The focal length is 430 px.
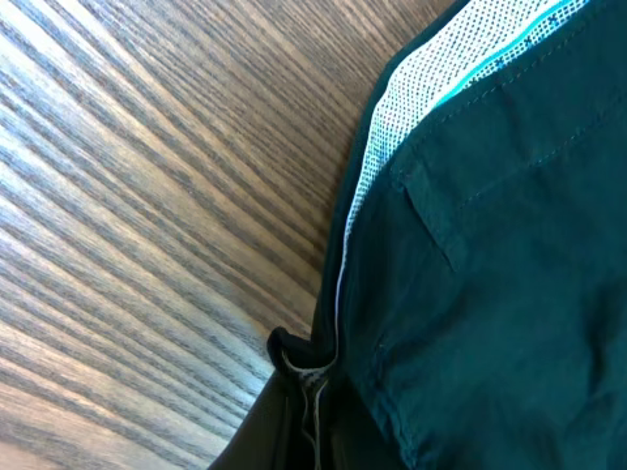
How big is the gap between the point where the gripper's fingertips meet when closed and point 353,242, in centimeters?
5.8

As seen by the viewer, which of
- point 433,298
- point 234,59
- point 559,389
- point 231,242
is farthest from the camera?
point 559,389

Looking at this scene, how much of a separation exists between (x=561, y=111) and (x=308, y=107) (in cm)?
8.6

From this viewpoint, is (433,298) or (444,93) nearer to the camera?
(444,93)

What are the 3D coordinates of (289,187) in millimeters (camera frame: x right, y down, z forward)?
(-7, -15, 131)

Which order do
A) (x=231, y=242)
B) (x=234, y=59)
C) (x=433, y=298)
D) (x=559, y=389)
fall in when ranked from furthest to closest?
(x=559, y=389) > (x=433, y=298) > (x=231, y=242) > (x=234, y=59)

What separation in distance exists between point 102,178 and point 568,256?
167 millimetres

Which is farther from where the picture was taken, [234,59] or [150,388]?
[150,388]

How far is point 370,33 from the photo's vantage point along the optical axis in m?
0.12

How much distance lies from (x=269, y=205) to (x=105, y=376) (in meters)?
0.08

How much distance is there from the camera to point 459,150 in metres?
0.14

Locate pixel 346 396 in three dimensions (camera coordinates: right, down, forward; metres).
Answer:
(0.006, 0.029, 0.076)

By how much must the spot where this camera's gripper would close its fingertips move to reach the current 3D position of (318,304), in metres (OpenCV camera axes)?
(0.002, -0.009, 0.056)

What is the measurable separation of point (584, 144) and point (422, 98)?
66 mm

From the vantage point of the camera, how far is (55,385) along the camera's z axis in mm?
135

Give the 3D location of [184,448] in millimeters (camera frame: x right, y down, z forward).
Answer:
(-50, 82, 163)

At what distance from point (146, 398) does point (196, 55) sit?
0.375 ft

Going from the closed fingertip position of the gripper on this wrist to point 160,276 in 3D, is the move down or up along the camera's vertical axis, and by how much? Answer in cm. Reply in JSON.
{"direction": "up", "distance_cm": 2.1}

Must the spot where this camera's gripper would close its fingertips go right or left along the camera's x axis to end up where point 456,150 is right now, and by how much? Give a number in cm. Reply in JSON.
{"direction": "right", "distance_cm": 4.7}

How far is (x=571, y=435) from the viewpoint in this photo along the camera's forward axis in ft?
0.69

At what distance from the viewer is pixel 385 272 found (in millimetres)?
147

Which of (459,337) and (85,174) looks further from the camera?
(459,337)

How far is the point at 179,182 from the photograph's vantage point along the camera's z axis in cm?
12.1

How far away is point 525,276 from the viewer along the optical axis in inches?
6.39

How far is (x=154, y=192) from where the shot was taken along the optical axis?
12.0 centimetres

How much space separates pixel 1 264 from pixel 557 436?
24.6cm

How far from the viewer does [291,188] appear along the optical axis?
13.2cm
